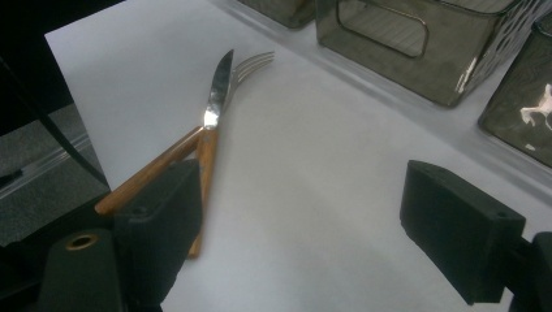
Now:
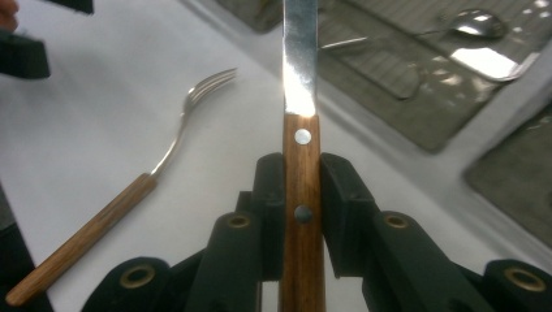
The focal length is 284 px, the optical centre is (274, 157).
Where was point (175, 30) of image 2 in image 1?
[225, 33]
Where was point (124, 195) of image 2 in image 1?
[183, 140]
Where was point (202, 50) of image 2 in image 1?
[247, 45]
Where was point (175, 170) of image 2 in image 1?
[222, 128]
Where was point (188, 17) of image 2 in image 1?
[236, 24]
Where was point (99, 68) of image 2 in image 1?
[166, 62]
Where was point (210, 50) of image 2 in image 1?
[253, 44]
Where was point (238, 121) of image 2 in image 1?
[275, 92]
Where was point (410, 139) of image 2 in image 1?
[427, 97]
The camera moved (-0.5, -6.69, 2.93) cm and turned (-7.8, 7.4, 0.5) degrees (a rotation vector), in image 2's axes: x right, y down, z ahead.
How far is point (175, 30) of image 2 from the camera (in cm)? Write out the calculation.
In image 1: (225, 33)
Lens distortion: small
Corrected for the turn = (225, 33) rotated by (7.8, -7.4, -0.5) degrees = (179, -21)
Shift in y = -21 - 30 = -51 px
Pixels from centre = -21 - 157 = -178 px
Depth = (focal length * move down - pixels from centre * move ahead) / shift = (284 * (-6.69) - (-178) * 2.93) / (-51) = (-1899.96 - (-521.54)) / (-51) = -1378.42 / (-51) = 27.0 cm
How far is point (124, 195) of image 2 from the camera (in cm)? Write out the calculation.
In image 1: (183, 140)
Lens distortion: small
Corrected for the turn = (183, 140) rotated by (7.8, -7.4, -0.5) degrees = (138, 100)
Shift in y = 100 - 195 = -95 px
Pixels from centre = 100 - 157 = -57 px
Depth = (focal length * move down - pixels from centre * move ahead) / shift = (284 * (-6.69) - (-57) * 2.93) / (-95) = (-1899.96 - (-167.01)) / (-95) = -1732.95 / (-95) = 18.2 cm
